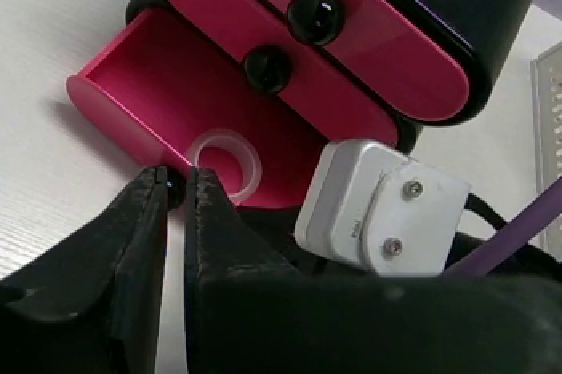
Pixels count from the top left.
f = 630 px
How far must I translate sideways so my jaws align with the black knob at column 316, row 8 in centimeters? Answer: 6.3 cm to the right
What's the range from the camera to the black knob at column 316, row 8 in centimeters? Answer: 31.6 cm
